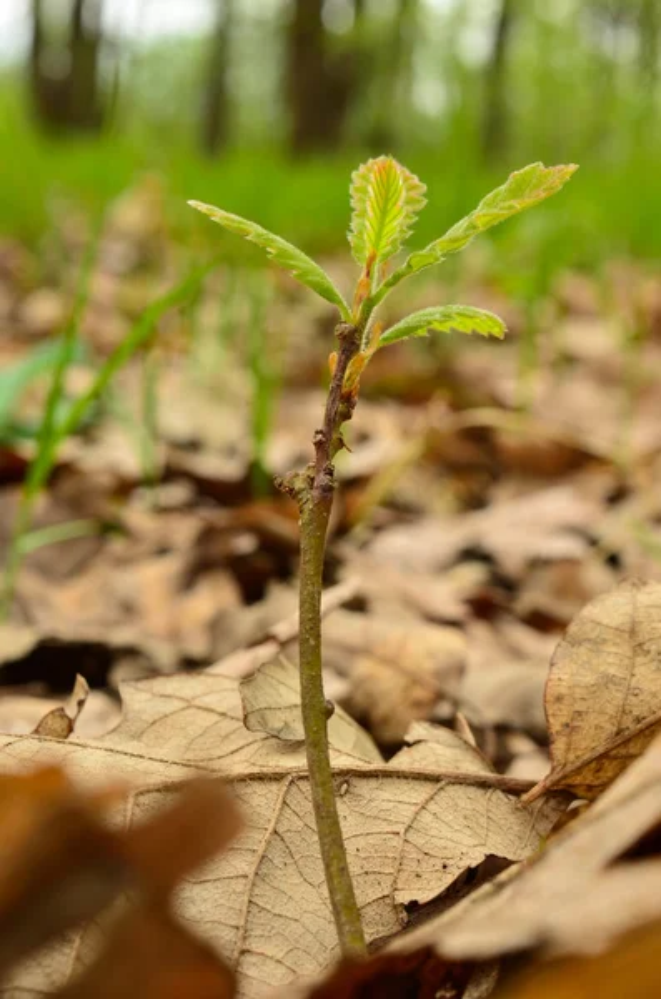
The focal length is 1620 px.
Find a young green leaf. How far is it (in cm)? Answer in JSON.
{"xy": [487, 217], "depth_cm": 25.3}
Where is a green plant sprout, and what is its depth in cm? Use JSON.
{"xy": [350, 357], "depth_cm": 26.2}
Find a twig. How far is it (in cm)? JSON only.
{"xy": [308, 638], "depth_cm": 26.0}
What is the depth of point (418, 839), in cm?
30.3
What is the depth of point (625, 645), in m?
0.312
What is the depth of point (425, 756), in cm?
32.7
